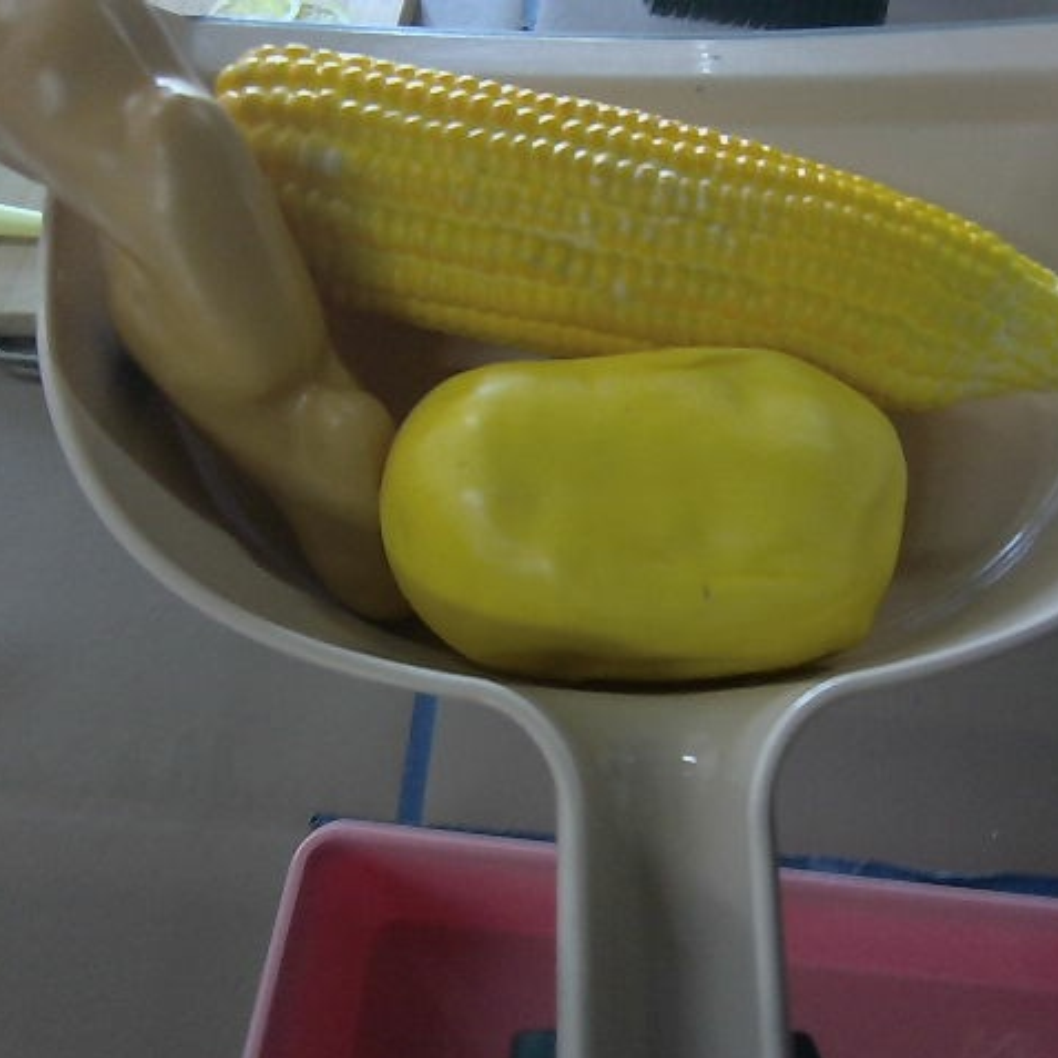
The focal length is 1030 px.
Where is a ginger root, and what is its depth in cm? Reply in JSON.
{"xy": [214, 287], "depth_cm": 15.7}
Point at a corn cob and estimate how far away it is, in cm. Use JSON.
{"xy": [635, 225], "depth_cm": 17.3}
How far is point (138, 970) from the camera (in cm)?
38.0
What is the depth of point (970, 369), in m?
0.183
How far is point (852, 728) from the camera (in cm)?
44.1
